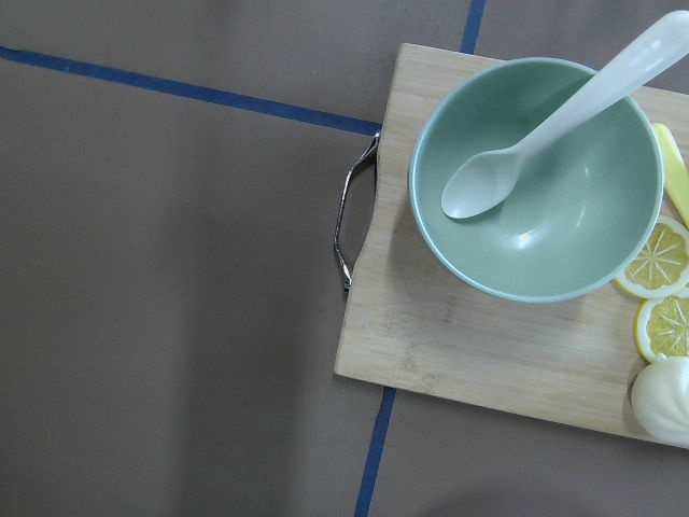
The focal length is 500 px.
Q1. How far away from the viewer does the cutting board at pixel x=451, y=335 sit?
Options: 21.1 cm | 35.3 cm
A1. 35.3 cm

Q2. camera to the green bowl at pixel x=539, y=183 distance pls
Options: 32.8 cm | 8.7 cm | 16.9 cm | 63.6 cm
A2. 32.8 cm

Q3. Which is nearer to us in this shot, the point at x=350, y=291 or the point at x=620, y=145?
Options: the point at x=620, y=145 | the point at x=350, y=291
A3. the point at x=620, y=145

Q4. Between the point at x=13, y=127 and the green bowl at pixel x=539, y=183, what's the distance?
Options: 38.5 cm | 78.5 cm
A4. 38.5 cm

